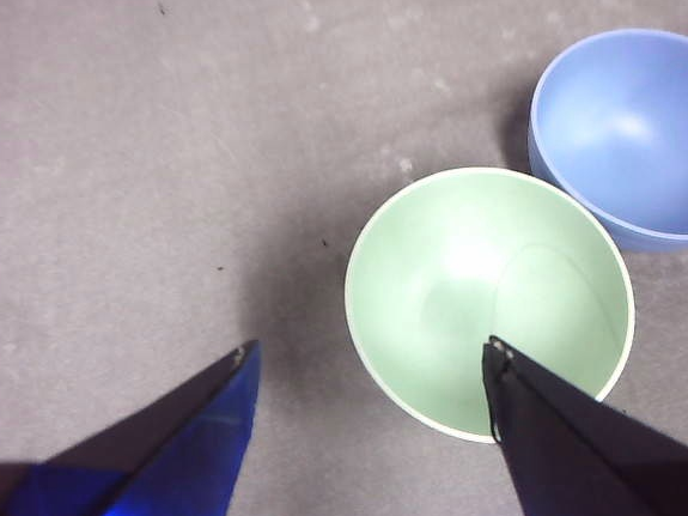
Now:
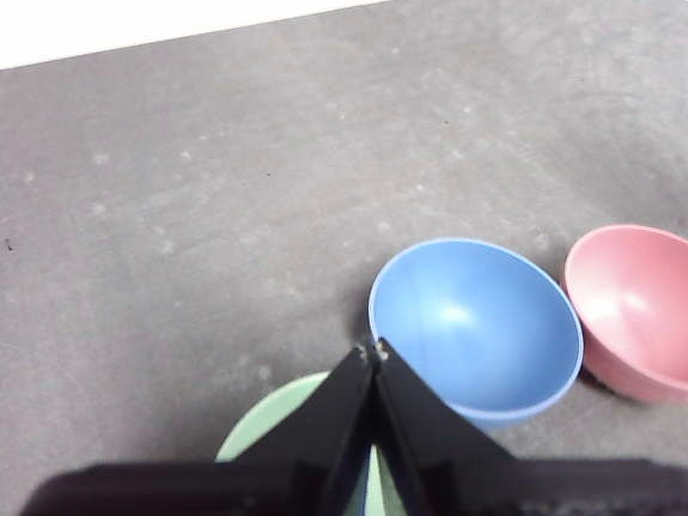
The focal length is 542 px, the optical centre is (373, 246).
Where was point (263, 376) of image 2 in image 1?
[404, 169]
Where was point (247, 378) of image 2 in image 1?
[388, 168]
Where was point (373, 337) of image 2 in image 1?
[534, 134]
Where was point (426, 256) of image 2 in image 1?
[608, 50]
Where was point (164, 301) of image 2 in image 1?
[309, 81]
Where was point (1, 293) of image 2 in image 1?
[158, 58]
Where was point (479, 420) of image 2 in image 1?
[641, 237]
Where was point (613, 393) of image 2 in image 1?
out of view
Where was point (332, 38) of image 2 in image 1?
out of view
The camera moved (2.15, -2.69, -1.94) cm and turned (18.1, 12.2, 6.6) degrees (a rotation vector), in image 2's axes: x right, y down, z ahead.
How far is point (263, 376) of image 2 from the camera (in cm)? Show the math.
Same point in image 1: (404, 169)
Lens distortion: small
Corrected for the turn = (404, 169) rotated by (-18.1, -12.2, -6.6) degrees = (288, 346)
Disparity in y = 346 - 376 = -30 px
Pixels from centre = 346 - 246 = 100 px
Depth = (focal length * move down - pixels from centre * move ahead) / disparity = (542 * (-2.69) - 100 * (-1.94)) / (-30) = (-1457.98 - (-194)) / (-30) = -1263.98 / (-30) = 42.1 cm
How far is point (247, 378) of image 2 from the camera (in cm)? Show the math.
Same point in image 1: (388, 168)
Lens distortion: small
Corrected for the turn = (388, 168) rotated by (-18.1, -12.2, -6.6) degrees = (271, 347)
Disparity in y = 347 - 378 = -31 px
Pixels from centre = 347 - 246 = 101 px
Depth = (focal length * move down - pixels from centre * move ahead) / disparity = (542 * (-2.69) - 101 * (-1.94)) / (-31) = (-1457.98 - (-195.94)) / (-31) = -1262.04 / (-31) = 40.7 cm
